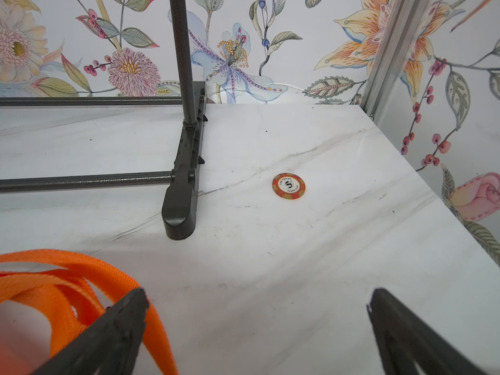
From the fingertips, the distance to the poker chip comes to 19.1 cm.
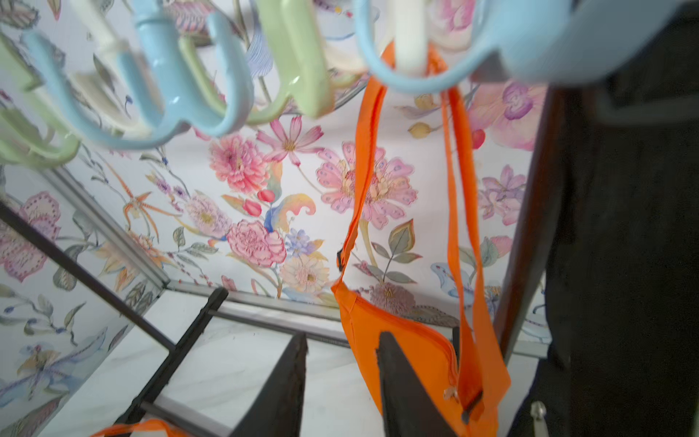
From the fingertips, the distance to the light-blue hook located at [188, 111] comes to 10.9 cm.
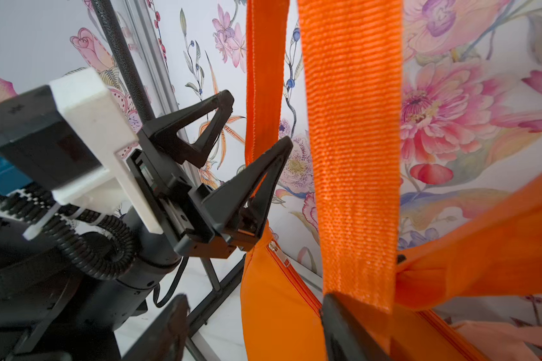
From the fingertips, the distance to the strap located at [352, 31] comes to 10.0 cm.
